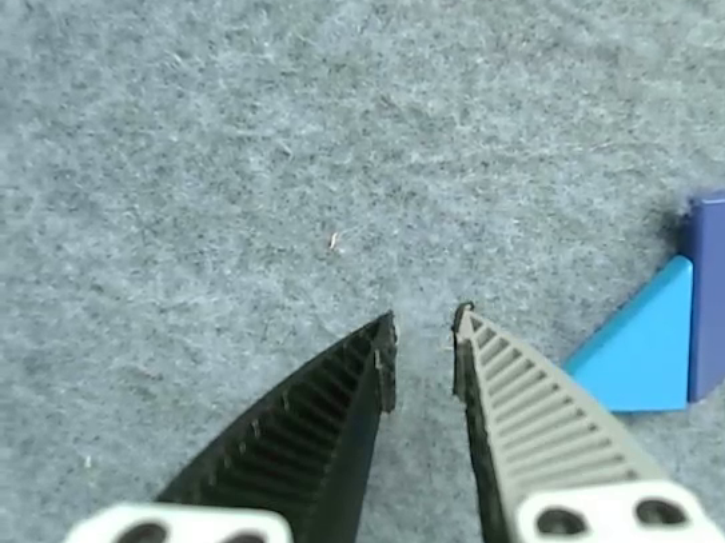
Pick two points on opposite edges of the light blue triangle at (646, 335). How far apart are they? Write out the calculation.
Real size ~ 2.0 cm
Edges: (621, 309), (688, 378)
Size in the image = sqrt((688 - 621)**2 + (378 - 309)**2) = 96 px
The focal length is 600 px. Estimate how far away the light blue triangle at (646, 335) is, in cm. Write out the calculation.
Depth = focal length * real size / size in the image = 600 * 2.0 / 96 = 12.5 cm
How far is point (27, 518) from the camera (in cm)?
15.2
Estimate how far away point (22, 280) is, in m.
0.141
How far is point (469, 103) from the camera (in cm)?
13.1
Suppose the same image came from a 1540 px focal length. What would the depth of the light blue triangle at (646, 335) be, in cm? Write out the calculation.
Depth = focal length * real size / size in the image = 1540 * 2.0 / 96 = 32.1 cm
